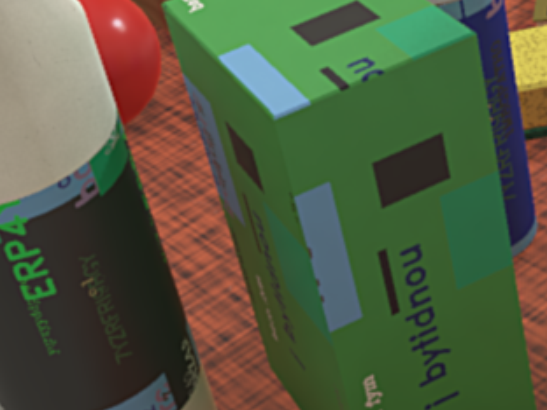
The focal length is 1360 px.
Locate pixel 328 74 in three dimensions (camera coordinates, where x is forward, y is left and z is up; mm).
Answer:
(394, -16, 38)

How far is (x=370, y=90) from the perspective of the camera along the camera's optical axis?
1.280 feet

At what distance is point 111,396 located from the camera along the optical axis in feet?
1.519

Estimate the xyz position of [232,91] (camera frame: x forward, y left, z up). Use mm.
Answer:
(416, 13, 35)

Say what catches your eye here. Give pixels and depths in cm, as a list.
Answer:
- box (363, 214): 41.0 cm

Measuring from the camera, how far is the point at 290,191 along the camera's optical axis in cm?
39.9

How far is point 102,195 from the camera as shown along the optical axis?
0.432 metres

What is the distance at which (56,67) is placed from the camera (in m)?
0.405

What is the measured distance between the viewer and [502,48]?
0.523 meters

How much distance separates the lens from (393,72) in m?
0.391

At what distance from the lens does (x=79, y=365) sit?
0.452 m
